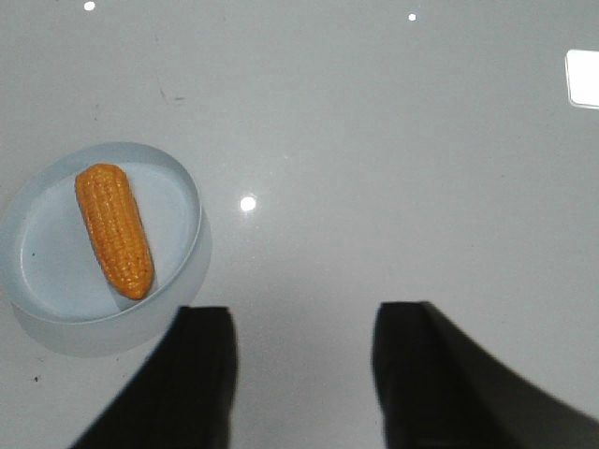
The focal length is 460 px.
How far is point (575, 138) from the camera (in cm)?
46.7
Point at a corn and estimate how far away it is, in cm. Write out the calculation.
Position in the image: (105, 195)
Edge pixels: (94, 164), (138, 299)
Apparent size = sqrt((138 - 94)**2 + (299 - 164)**2) = 142 px
Actual size ~ 13.1 cm
Distance from the camera = focal length * actual size / apparent size = 460 * 13.1 / 142 = 42.4 cm
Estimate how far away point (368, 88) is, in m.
0.512
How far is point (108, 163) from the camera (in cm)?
43.1
